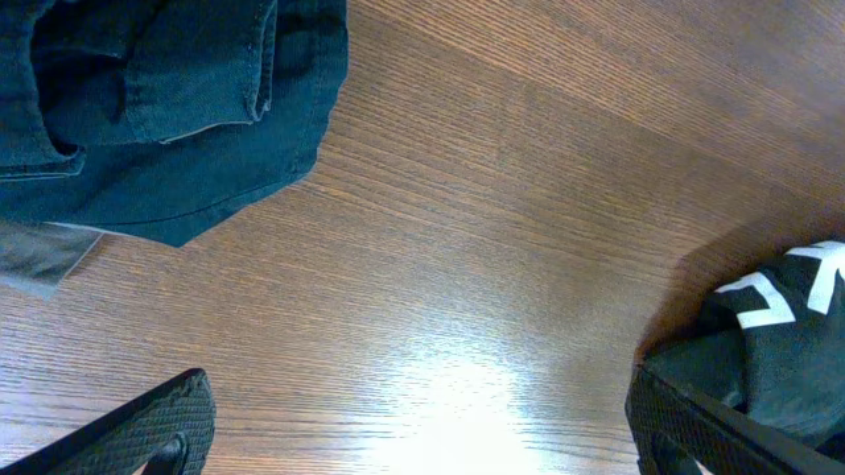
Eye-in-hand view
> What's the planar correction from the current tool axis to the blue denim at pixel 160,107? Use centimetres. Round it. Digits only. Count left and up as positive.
[8, 5]
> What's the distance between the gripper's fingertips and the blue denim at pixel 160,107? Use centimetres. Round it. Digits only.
11
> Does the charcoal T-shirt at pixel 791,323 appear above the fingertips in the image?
yes
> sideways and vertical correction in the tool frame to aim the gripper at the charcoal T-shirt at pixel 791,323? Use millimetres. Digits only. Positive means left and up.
[-278, -126]
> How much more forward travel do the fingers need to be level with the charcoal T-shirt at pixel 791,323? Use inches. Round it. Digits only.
7
